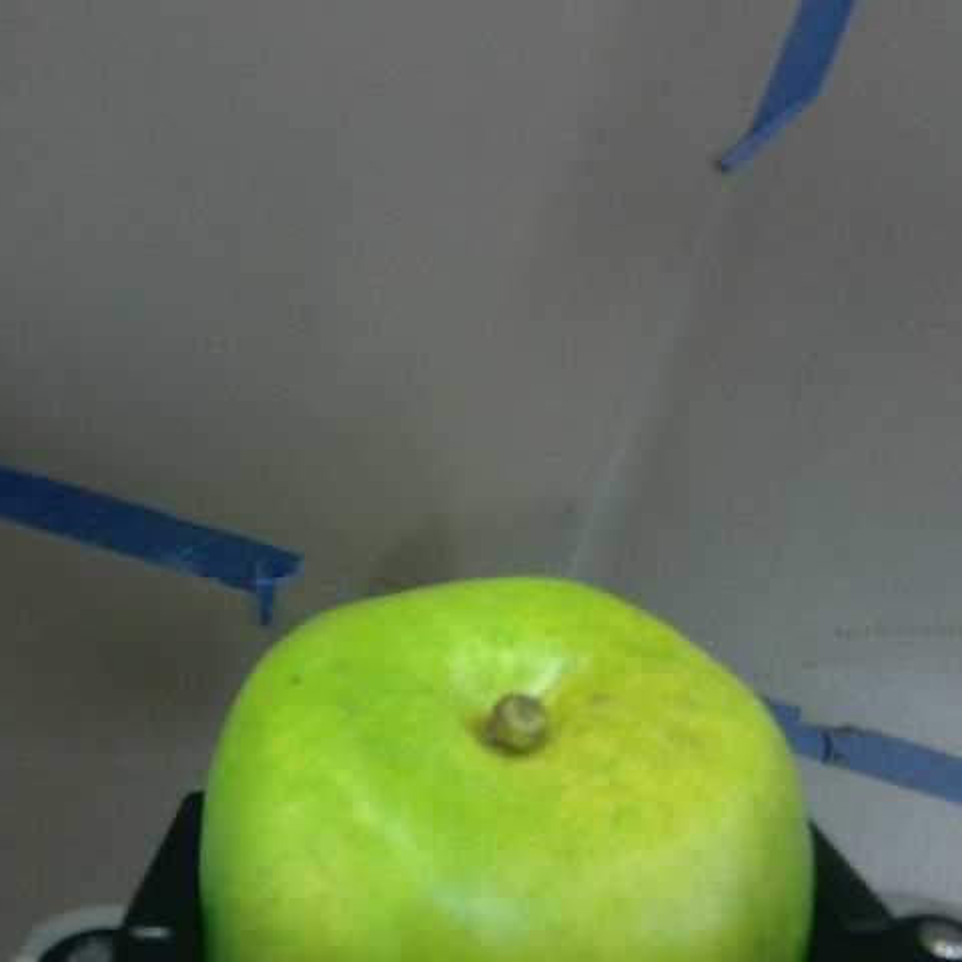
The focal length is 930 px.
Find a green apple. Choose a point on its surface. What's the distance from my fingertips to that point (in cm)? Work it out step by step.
Where the fingertips would meet: at (478, 818), depth ≈ 16.0 cm
Green apple: at (502, 770), depth ≈ 13.9 cm
Forward = object depth − fingertip depth = 13.9 − 16.0 = -2.1 cm
Right of the fingertips ≈ 0.2 cm
Down from the fingertips ≈ -1.5 cm
Straight-line distance = √(forward² + right² + down²) = √((-2.1)² + 0.2² + (-1.5)²) = 2.6 cm
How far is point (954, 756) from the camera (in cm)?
20.2
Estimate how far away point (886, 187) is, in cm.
17.6
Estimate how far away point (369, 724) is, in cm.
14.3
